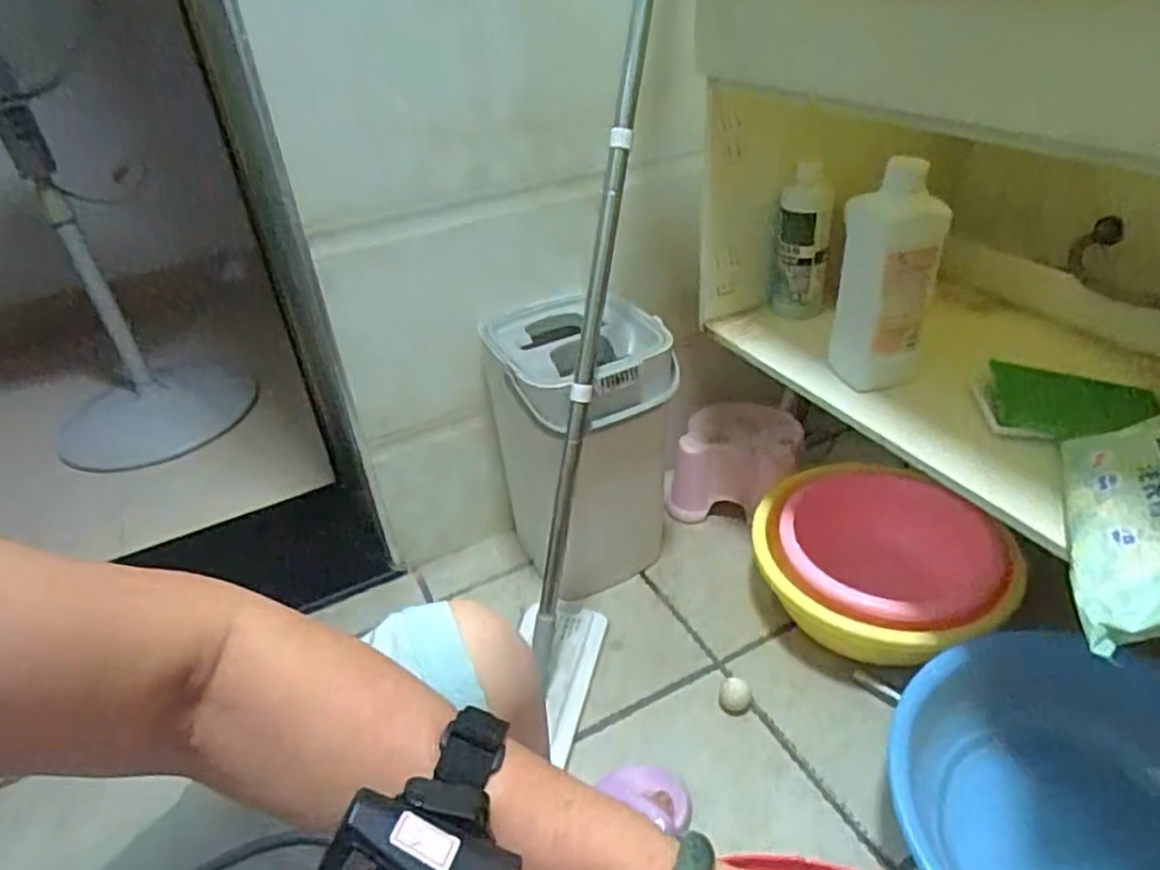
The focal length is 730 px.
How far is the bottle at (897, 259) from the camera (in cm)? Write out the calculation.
Opposite edges: (912, 157), (855, 391)
Real size ≈ 25.7 cm
Size in the image = sqrt((912 - 855)^2 + (391 - 157)^2) = 241 px
Distance = focal length * real size / size in the image = 730 * 25.7 / 241 = 77.8 cm
